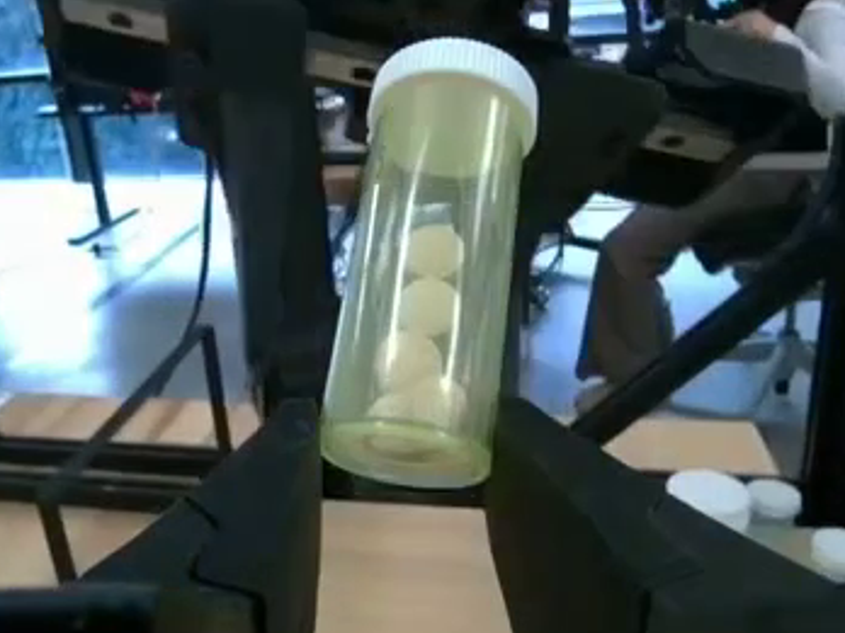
**Question:** Suppose someone at the camera is told the white cap at x=707, y=483 is leftward of the yellow-green bottle at x=452, y=98. Were they told the truth?
**Answer:** no

**Question:** Would the left-right distance between the yellow-green bottle at x=452, y=98 and the white cap at x=707, y=483 start shrinking if the yellow-green bottle at x=452, y=98 rolled toward the left of the picture?
**Answer:** no

**Question:** A robot reported the white cap at x=707, y=483 as the less distant object compared with the yellow-green bottle at x=452, y=98. Was that report accurate?
**Answer:** no

**Question:** Taking the top-left corner as the origin, which would have the minimum y pixel coordinate, the yellow-green bottle at x=452, y=98 or the white cap at x=707, y=483?
**Answer:** the yellow-green bottle

**Question:** If you spun the picture half a turn, which of the white cap at x=707, y=483 or the yellow-green bottle at x=452, y=98 would sit lower in the frame?
**Answer:** the yellow-green bottle

